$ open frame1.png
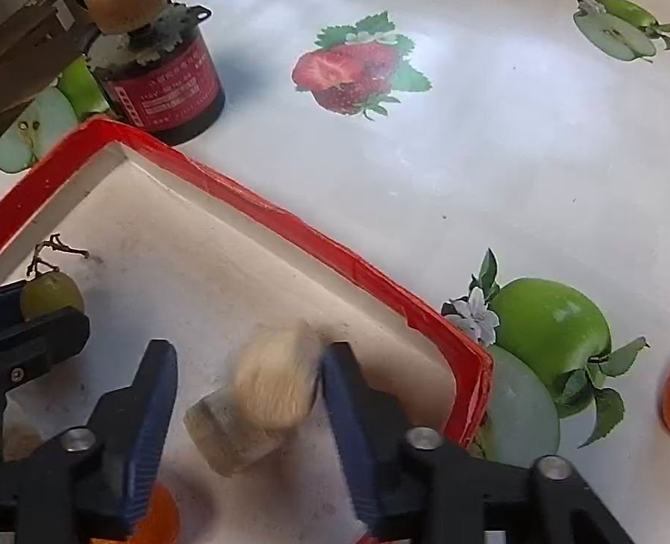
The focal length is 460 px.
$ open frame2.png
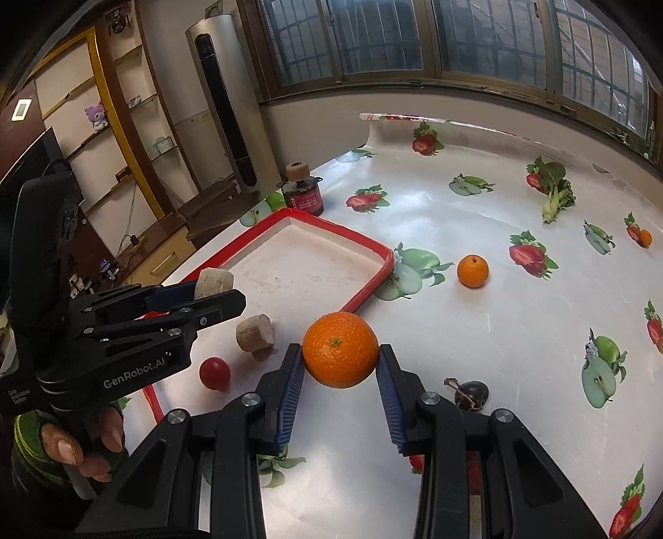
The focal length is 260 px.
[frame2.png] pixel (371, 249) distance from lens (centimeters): 29.2
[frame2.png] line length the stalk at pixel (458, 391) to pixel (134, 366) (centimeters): 20.5
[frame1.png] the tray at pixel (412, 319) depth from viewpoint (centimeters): 13.7
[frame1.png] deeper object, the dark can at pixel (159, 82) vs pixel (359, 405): dark can at pixel (159, 82)
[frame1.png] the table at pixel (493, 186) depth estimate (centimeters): 18.2
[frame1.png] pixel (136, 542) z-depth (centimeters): 10.4
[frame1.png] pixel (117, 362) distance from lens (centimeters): 15.8
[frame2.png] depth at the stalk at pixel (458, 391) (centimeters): 16.7
